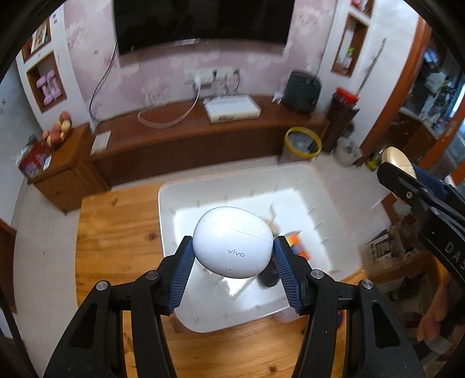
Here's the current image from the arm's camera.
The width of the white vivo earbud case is 49 mm.
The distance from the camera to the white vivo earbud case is 97 mm.
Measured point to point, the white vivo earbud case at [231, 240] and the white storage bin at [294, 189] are 350 mm apart.
